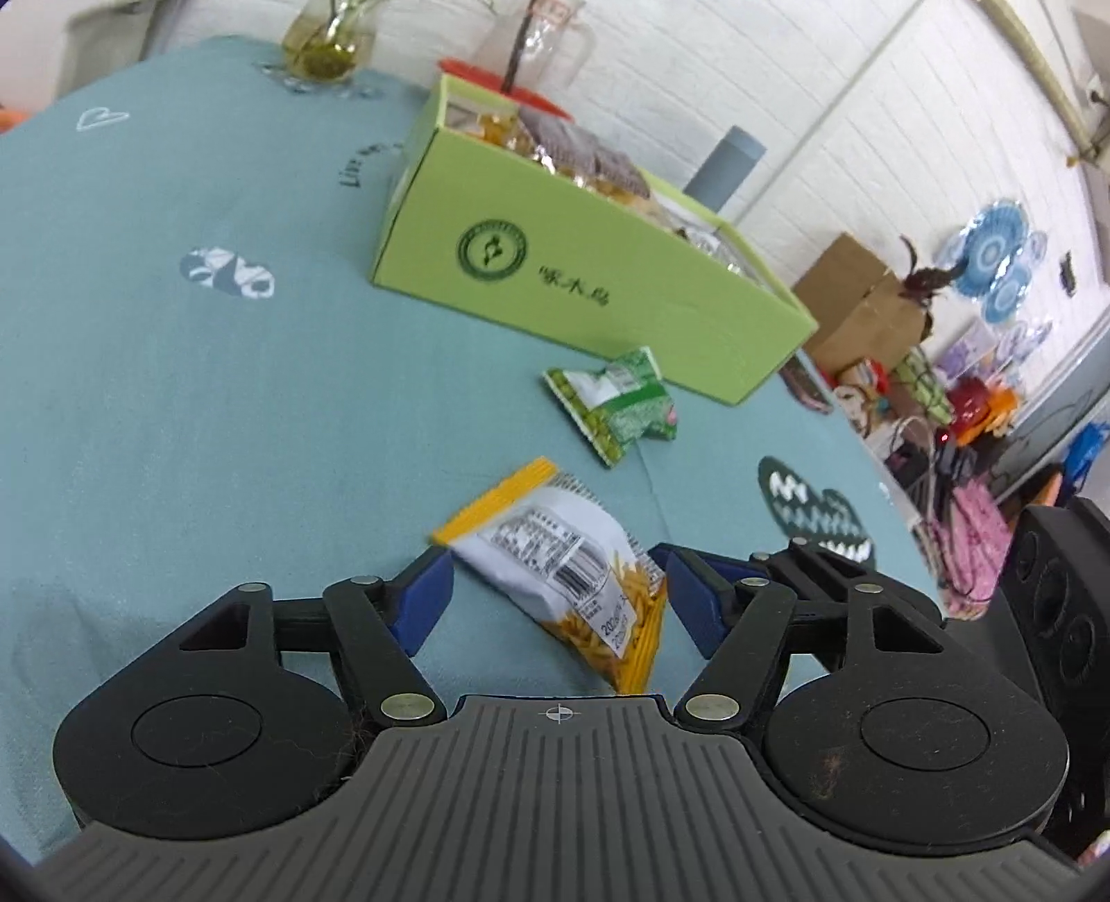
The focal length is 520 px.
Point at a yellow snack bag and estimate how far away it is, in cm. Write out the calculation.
Position in the image: (541, 537)
Edge pixels: (486, 493), (659, 638)
Size in the image = sqrt((659 - 486)**2 + (638 - 493)**2) = 226 px
Real size ~ 8.2 cm
Depth = focal length * real size / size in the image = 520 * 8.2 / 226 = 18.9 cm
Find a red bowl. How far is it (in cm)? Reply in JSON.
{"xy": [445, 64], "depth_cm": 47.1}
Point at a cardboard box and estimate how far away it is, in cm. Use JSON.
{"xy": [850, 289], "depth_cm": 83.7}
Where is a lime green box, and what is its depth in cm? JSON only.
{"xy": [483, 233], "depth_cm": 23.7}
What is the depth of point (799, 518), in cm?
33.2
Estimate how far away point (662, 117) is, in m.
0.668
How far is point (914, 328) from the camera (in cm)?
85.0
